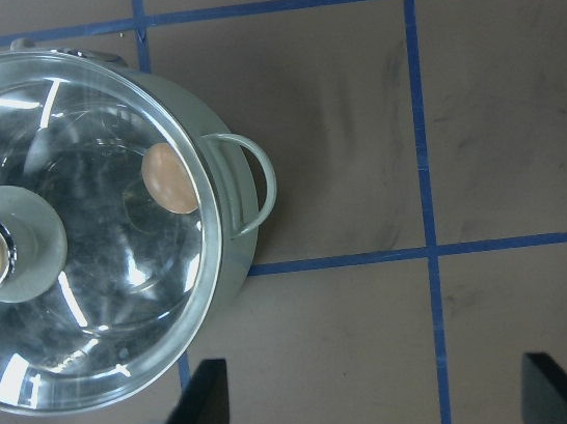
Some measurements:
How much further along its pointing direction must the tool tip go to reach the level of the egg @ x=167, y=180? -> 8.2 inches.
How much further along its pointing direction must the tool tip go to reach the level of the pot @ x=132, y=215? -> 9.7 inches.
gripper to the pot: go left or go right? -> Left.
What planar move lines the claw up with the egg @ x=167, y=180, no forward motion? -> Left 5.5 inches; up 1.8 inches.
